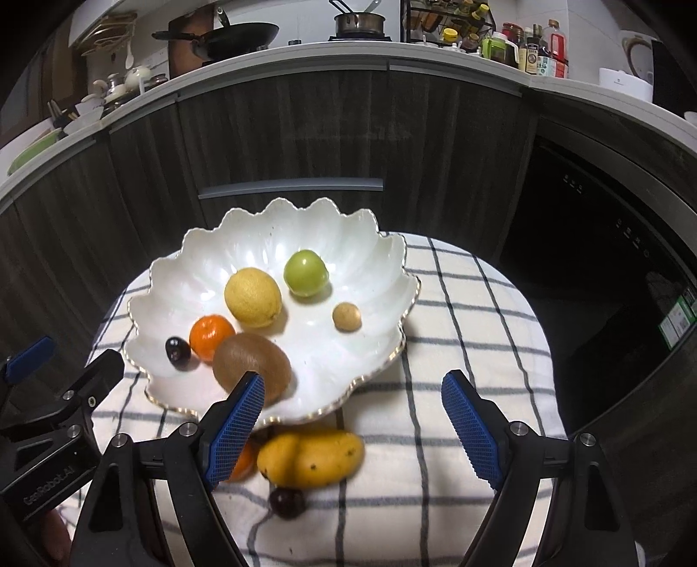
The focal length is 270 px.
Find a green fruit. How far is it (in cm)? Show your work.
Location: (306, 273)
Edges: (294, 252), (316, 296)
Size in the image = √((316 - 294)² + (296 - 252)²) = 49 px
True size ≈ 5.0 cm
Depth = focal length · true size / size in the image = 270 · 5.0 / 49 = 27.6 cm
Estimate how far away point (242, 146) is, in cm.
62.7
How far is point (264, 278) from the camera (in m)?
0.25
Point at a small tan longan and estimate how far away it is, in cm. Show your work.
Location: (347, 317)
Edges: (342, 302), (352, 332)
Size in the image = √((352 - 342)² + (332 - 302)²) = 32 px
True size ≈ 3.0 cm
Depth = focal length · true size / size in the image = 270 · 3.0 / 32 = 25.3 cm
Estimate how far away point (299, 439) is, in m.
0.16
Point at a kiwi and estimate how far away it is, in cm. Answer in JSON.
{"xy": [250, 362], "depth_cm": 18.4}
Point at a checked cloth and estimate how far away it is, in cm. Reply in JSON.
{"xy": [458, 305], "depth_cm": 29.6}
